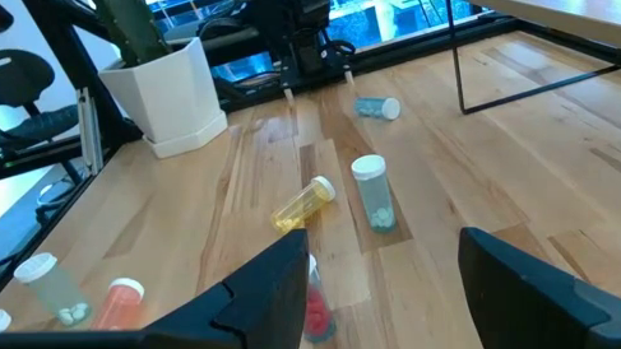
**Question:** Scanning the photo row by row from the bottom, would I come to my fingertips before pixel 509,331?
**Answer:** No.

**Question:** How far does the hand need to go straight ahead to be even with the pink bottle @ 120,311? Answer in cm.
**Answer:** 16.4 centimetres.

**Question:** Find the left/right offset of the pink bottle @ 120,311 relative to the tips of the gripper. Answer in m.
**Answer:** Left 0.191 metres.

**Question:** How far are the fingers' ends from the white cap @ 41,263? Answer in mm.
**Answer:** 330 millimetres.

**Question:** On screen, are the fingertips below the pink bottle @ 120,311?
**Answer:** No.

